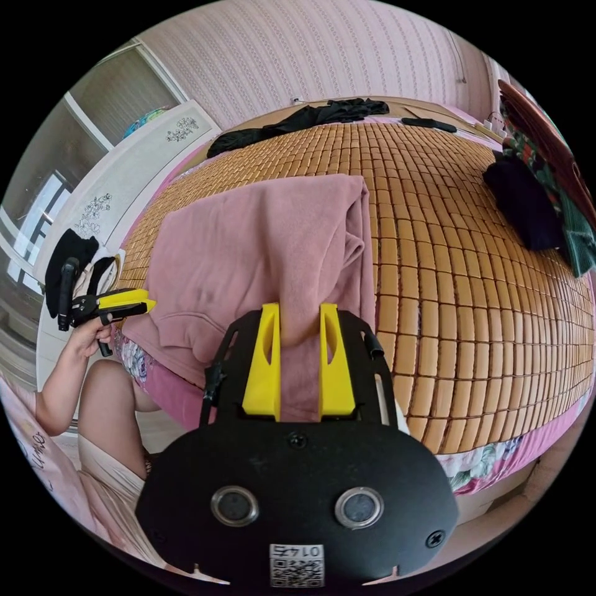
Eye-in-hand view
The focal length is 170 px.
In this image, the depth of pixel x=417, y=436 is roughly 124 mm.
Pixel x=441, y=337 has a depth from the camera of 153 mm.
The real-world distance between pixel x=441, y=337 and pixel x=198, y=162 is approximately 1417 mm.
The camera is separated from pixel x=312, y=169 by 336 mm.
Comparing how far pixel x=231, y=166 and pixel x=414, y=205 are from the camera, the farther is pixel x=231, y=166.
